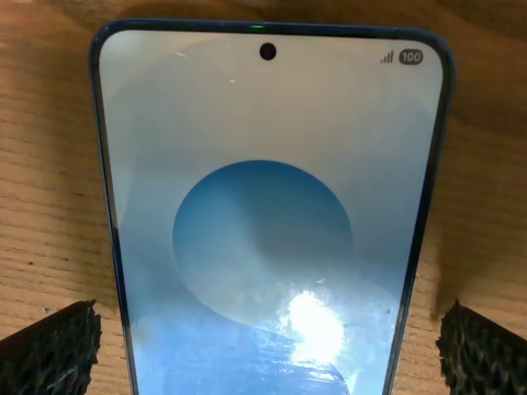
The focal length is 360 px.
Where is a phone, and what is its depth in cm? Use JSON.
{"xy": [271, 120], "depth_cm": 7.6}
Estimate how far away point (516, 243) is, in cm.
9.4
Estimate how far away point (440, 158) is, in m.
0.088
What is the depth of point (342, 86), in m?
0.074
